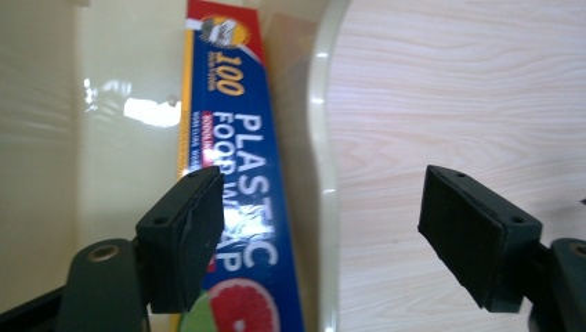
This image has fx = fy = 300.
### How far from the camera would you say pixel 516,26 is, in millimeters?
I'd say 375 millimeters.

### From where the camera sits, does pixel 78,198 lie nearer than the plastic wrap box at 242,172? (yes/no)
No

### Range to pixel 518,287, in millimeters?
It's 69 millimeters away.

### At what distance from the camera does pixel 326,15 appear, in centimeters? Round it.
Its depth is about 13 centimeters.

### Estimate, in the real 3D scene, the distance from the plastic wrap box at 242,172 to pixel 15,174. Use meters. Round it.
About 0.13 meters.

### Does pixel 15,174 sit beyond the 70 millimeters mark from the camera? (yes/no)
Yes

